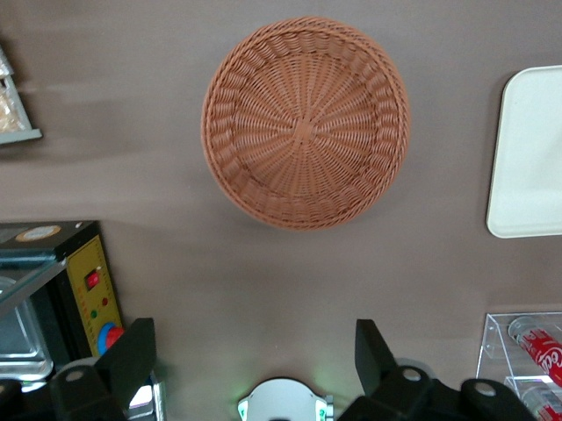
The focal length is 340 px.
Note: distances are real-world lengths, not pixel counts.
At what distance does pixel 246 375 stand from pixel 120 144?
50.7 centimetres

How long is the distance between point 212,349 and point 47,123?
1.631 feet

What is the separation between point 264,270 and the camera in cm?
61.5

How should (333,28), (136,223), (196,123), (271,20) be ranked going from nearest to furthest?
(333,28)
(271,20)
(196,123)
(136,223)

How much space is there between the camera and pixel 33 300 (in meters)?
0.493

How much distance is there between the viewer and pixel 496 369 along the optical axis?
2.202 ft

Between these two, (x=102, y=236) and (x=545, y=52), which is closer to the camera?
(x=545, y=52)

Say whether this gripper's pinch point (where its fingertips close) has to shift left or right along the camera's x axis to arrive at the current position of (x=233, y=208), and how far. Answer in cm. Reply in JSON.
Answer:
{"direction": "left", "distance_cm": 7.3}

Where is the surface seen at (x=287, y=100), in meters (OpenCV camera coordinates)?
(0.006, -0.169, 0.502)

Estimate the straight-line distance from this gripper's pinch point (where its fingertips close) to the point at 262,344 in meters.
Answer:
0.547

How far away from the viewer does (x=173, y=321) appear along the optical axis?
66.1 centimetres

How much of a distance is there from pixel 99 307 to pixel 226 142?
0.363 metres

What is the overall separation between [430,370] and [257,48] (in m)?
0.669

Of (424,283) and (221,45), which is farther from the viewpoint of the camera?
(424,283)

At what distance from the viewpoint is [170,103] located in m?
0.523

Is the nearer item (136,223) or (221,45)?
(221,45)

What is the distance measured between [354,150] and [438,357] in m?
0.452

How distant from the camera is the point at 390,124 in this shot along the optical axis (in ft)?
1.587

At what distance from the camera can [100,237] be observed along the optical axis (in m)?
0.604

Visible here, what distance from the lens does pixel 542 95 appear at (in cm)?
49.9

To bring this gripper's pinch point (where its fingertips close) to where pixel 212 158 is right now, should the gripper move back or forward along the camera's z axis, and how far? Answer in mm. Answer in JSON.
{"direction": "forward", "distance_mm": 331}

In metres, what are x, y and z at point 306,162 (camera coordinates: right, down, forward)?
(0.035, -0.082, 0.534)

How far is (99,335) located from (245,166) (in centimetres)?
38.6

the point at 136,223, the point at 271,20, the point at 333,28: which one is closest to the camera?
the point at 333,28

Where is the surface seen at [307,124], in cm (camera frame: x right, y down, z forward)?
(3.7, -13.6, 51.3)

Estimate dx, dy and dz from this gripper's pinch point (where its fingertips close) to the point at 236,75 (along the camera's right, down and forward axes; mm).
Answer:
(-53, -246, 309)

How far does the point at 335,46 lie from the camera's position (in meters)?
0.460
